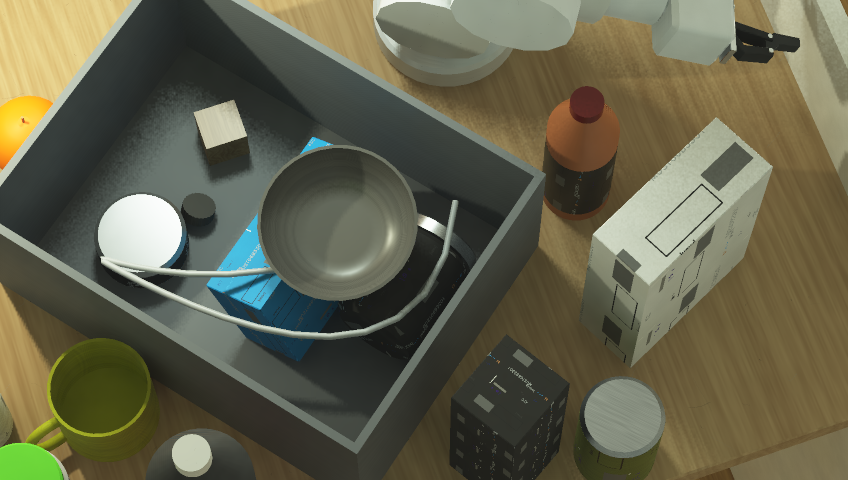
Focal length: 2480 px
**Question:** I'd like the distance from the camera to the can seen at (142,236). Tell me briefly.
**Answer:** Around 7.5 ft.

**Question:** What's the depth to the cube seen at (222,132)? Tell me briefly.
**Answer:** Close to 7.6 ft.

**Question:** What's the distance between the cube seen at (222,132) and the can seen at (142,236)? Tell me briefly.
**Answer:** Looks like 0.4 ft.

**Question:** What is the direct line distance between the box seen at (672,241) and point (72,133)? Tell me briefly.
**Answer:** ~1.8 ft

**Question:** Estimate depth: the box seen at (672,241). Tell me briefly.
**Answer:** Roughly 6.8 ft.

